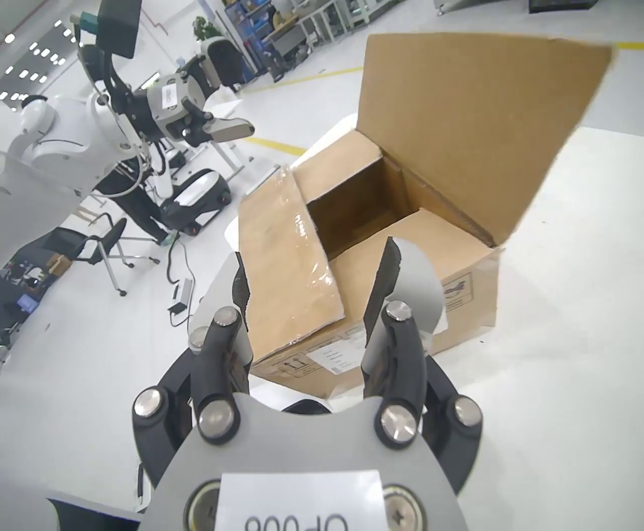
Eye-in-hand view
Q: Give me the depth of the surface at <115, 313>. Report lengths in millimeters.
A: about 2219 millimeters
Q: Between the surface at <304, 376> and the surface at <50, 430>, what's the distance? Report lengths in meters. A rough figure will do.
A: about 2.77 meters
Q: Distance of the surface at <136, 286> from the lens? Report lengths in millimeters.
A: about 2324 millimeters
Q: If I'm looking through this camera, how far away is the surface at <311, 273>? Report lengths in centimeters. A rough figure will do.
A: about 24 centimeters
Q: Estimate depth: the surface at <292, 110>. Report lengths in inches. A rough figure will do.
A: about 117 inches
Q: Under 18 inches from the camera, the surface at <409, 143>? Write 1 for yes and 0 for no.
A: 1
